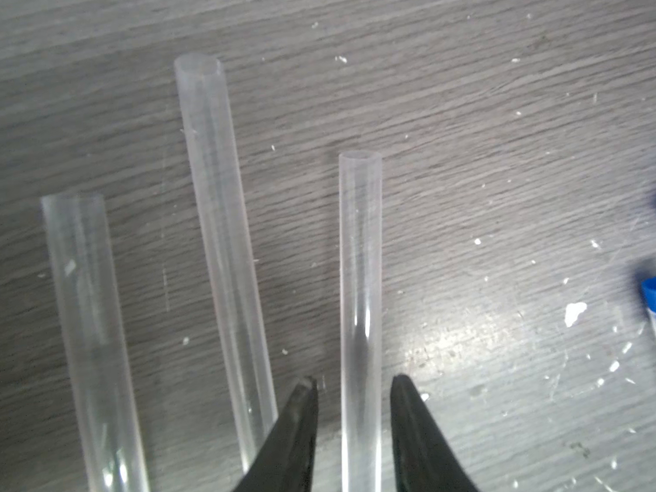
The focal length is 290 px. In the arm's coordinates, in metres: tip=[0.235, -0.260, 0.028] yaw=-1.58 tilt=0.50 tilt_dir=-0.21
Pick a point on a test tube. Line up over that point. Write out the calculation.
Test tube: at (74, 213)
Spot straight below the gripper: (341, 373)
Offset right in the image ~ -0.093 m
Offset up in the image ~ 0.056 m
Image right, in the arm's axes = (cos(yaw), sin(yaw)) = (cos(-1.58), sin(-1.58)) = (-0.009, -1.000)
Image up, in the arm's axes = (-sin(yaw), cos(yaw)) = (1.000, -0.009)
Move = offset right * image right + offset up * image up = -0.093 * (-0.009, -1.000) + 0.056 * (1.000, -0.009) = (0.057, 0.092) m
Target = tip + move = (0.235, -0.260) + (0.057, 0.092) = (0.292, -0.168) m
Length of the move = sqrt(0.057**2 + 0.092**2) = 0.108 m
Lined up before moving (within 0.02 m)? 0.108 >= 0.02, so no
